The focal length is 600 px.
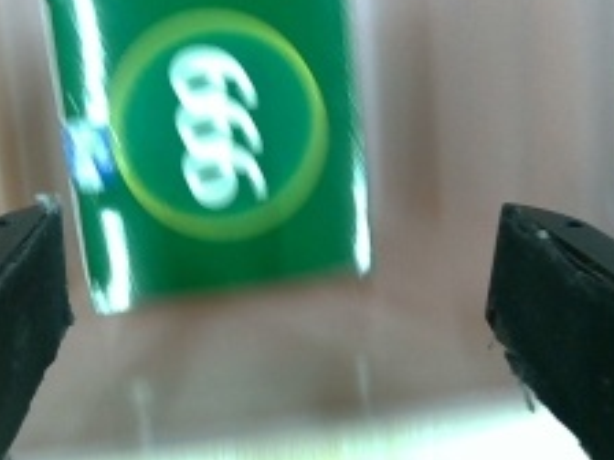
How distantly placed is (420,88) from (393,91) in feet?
0.03

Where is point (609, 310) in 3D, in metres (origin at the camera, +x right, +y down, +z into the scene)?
(0.037, 0.010, 0.080)

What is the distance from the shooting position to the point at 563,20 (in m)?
0.23

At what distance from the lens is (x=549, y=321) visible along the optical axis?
0.09 m

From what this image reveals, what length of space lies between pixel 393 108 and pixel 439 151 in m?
0.03

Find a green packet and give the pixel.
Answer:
(217,176)

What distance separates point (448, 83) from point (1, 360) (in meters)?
0.19

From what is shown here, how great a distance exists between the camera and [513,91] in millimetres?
233

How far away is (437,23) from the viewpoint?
0.22m

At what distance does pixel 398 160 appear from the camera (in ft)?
0.75

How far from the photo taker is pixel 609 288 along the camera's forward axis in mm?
80

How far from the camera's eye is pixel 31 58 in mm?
197

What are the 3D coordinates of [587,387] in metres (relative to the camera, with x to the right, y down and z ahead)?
(0.037, 0.021, 0.086)

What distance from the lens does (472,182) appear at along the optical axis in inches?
9.27

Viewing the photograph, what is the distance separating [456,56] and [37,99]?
15.4cm
